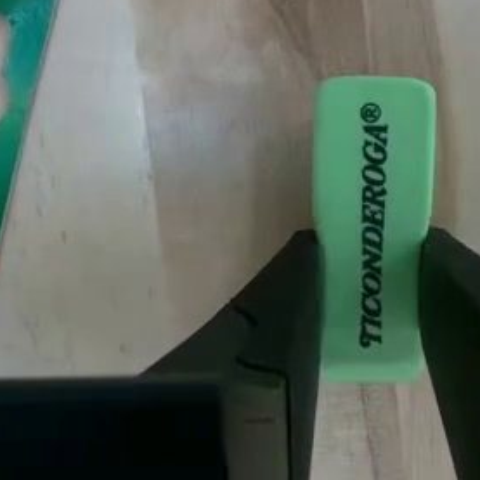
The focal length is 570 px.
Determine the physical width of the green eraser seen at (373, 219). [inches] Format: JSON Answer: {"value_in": 0.8}
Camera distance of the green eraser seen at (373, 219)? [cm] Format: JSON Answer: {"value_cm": 10.0}
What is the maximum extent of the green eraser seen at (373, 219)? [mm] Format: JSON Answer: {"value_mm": 55}
